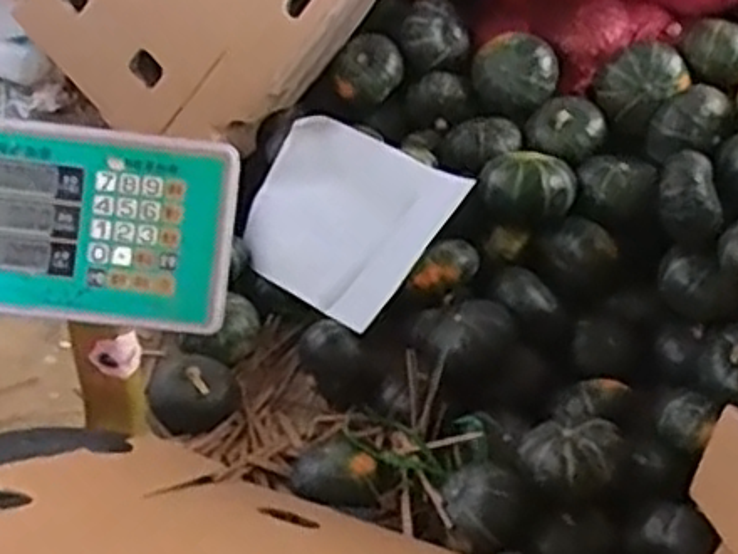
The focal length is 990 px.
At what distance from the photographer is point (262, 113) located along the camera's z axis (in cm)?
124.8

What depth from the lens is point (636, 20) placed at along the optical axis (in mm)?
1219

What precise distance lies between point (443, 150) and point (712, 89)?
0.316m

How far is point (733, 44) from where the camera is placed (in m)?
1.135

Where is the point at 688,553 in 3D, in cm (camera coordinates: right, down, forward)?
(27.9, 24.1, 86.6)

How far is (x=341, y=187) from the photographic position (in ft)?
3.803

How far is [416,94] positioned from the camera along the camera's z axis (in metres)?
1.243

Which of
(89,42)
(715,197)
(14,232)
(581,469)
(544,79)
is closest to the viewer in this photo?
(14,232)

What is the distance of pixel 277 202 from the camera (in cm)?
118.5

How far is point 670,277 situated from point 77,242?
0.631 metres

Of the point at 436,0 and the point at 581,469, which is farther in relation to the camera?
the point at 436,0

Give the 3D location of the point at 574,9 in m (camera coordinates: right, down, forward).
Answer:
(0.245, -0.319, 1.184)

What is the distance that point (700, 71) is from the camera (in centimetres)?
115.3

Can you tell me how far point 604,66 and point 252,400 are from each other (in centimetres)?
58.2

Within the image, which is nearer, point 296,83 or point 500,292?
point 500,292

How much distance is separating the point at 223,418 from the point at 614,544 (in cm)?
41.3

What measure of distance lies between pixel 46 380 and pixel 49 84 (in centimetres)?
57.9

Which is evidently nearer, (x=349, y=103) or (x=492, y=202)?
(x=492, y=202)

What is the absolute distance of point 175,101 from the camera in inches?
50.16

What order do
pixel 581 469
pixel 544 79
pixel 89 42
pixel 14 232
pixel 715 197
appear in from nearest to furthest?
pixel 14 232 < pixel 581 469 < pixel 715 197 < pixel 544 79 < pixel 89 42

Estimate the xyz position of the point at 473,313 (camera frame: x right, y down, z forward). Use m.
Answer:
(0.109, 0.037, 1.029)

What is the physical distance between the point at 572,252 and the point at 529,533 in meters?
0.342

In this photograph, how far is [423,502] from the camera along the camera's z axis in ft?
3.085
